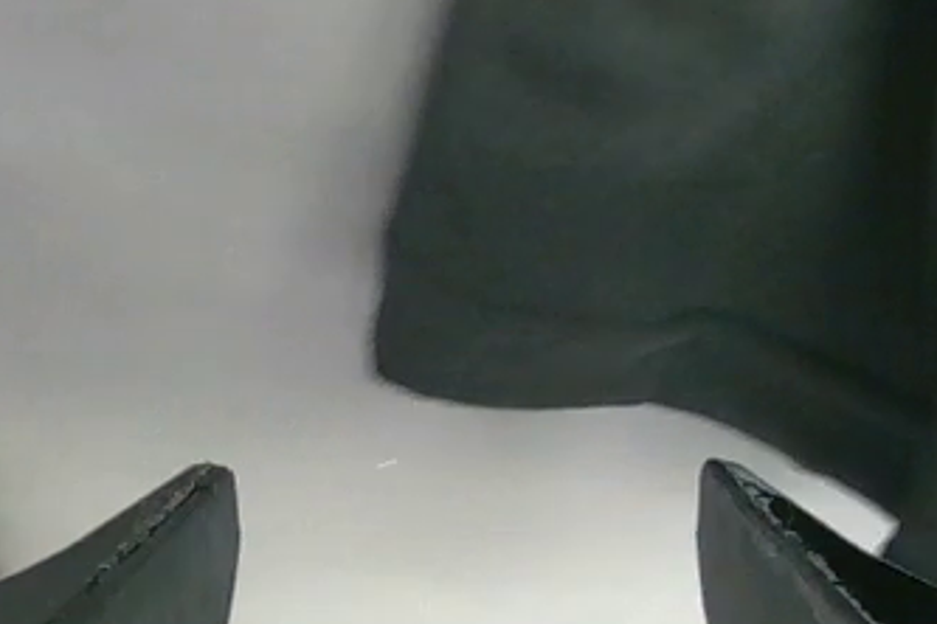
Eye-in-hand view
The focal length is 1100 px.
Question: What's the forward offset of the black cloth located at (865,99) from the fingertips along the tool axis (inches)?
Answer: around 1.4 in

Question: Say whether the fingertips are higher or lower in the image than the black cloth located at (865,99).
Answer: lower

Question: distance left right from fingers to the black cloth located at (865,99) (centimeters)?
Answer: right by 5.2 cm

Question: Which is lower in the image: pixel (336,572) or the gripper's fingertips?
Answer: pixel (336,572)

